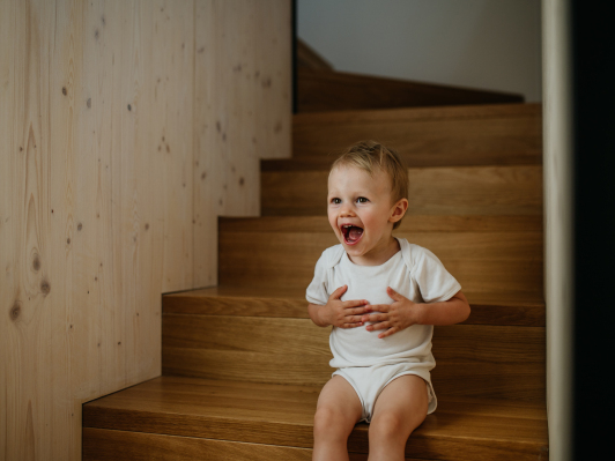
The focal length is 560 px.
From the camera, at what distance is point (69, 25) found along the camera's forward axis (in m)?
1.21

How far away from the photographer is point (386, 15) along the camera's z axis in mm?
3484

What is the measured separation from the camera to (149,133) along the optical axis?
148 cm

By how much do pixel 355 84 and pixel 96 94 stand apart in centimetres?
189

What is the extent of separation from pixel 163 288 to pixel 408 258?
72 cm

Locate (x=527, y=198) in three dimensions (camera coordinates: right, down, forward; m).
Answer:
(0.71, -0.11, 1.80)

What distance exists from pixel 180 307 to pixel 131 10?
0.77 meters

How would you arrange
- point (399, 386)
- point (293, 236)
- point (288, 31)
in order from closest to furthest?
point (399, 386)
point (293, 236)
point (288, 31)

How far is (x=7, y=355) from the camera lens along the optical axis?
1075 mm

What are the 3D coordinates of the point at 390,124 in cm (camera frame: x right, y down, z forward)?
(35, -44, 233)

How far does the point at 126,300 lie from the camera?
4.56 feet

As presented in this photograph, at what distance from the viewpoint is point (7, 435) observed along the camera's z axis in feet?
3.55

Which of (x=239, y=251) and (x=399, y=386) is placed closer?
(x=399, y=386)

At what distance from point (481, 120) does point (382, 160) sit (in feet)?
4.21

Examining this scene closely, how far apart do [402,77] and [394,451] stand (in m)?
2.89

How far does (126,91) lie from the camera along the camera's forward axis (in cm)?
139

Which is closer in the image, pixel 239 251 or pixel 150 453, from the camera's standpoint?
pixel 150 453

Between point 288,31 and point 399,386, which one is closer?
point 399,386

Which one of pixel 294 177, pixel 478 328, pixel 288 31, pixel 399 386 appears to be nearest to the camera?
pixel 399 386

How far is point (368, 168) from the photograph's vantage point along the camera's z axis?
3.66 ft

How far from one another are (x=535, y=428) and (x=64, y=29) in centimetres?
125

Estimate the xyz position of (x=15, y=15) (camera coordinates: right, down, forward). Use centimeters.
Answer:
(-56, -41, 108)

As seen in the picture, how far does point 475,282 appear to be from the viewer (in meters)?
1.56
